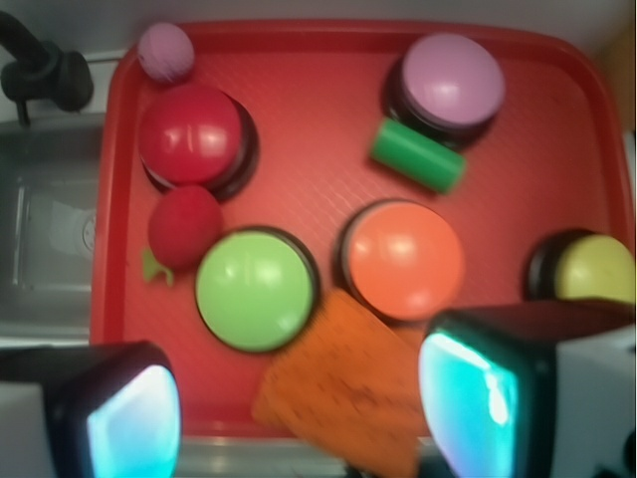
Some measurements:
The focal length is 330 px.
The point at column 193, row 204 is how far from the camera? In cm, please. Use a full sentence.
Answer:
From where the picture was taken, the point at column 193, row 204 is about 19.9 centimetres away.
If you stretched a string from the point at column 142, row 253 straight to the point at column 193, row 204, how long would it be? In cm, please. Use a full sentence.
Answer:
Between the point at column 142, row 253 and the point at column 193, row 204, the distance is 6.4 centimetres.
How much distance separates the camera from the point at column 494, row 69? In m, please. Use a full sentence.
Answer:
The estimated depth of the point at column 494, row 69 from the camera is 0.220 metres.
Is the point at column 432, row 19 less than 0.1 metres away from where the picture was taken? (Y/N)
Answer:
N.
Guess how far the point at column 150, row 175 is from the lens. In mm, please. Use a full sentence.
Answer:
The point at column 150, row 175 is at a depth of 224 millimetres.
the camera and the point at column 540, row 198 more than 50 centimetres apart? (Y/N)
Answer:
N.
